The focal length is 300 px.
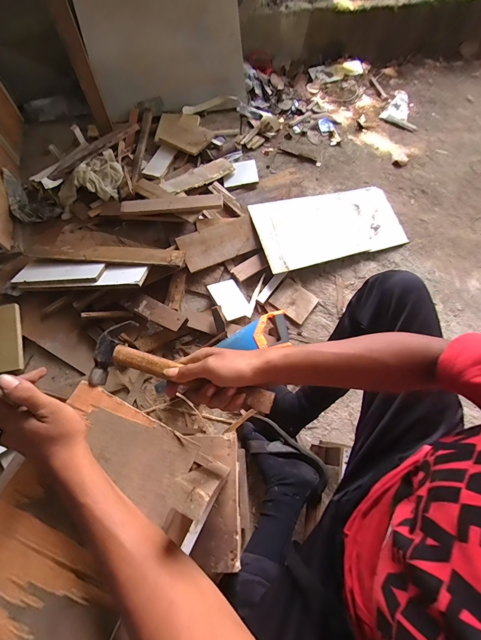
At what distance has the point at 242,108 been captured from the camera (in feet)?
4.247

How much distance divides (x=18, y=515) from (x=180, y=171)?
116.7cm

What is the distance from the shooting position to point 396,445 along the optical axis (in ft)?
1.734

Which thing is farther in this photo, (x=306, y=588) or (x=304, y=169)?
(x=304, y=169)

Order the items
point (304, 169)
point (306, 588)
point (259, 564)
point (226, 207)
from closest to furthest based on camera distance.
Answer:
1. point (306, 588)
2. point (259, 564)
3. point (226, 207)
4. point (304, 169)

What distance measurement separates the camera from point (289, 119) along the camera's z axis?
4.446 feet

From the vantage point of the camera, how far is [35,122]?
133.8 centimetres

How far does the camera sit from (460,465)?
0.267 meters

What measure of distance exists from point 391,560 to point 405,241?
3.490 ft

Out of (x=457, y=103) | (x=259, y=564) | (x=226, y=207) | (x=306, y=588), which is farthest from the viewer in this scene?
(x=457, y=103)

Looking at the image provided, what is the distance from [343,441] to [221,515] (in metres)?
0.426

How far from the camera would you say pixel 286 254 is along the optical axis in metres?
1.004

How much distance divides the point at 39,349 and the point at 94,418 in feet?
2.203

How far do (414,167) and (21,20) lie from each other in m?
1.589

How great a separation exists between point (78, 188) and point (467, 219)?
1443 mm

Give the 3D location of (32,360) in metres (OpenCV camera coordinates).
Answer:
(-0.622, 0.122, 0.896)

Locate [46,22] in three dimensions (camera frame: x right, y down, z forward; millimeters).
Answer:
(-698, -1071, 1079)

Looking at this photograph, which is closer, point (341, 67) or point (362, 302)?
point (362, 302)

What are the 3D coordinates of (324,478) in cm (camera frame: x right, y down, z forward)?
(18.9, 35.7, 67.4)

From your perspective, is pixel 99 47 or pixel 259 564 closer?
pixel 259 564

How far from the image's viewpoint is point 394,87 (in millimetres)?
1402

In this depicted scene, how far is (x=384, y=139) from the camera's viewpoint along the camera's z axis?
1.306 metres

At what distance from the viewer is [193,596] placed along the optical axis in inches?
10.22
